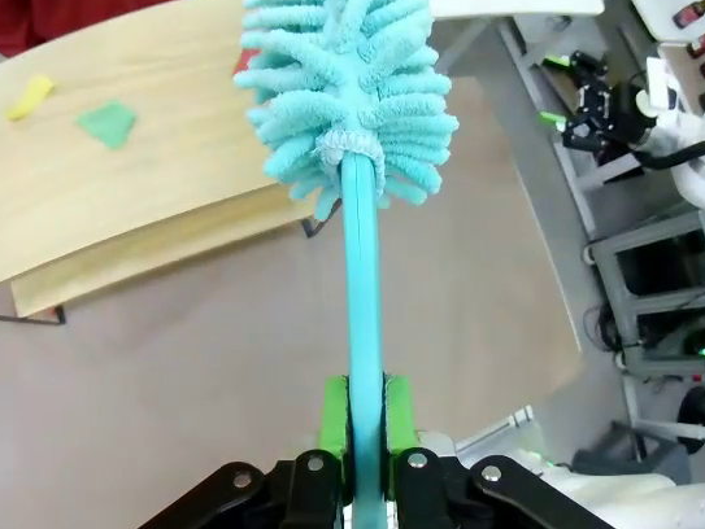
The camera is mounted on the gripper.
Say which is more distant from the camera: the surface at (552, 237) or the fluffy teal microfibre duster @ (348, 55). the surface at (552, 237)
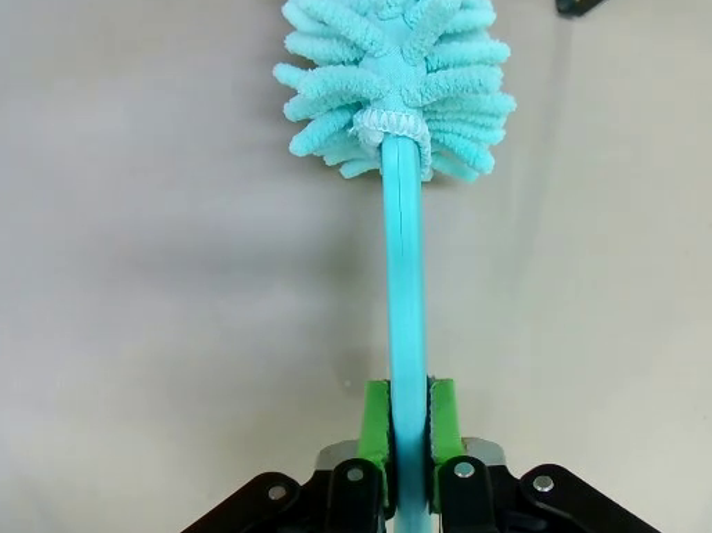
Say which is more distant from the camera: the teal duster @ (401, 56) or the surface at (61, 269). the surface at (61, 269)
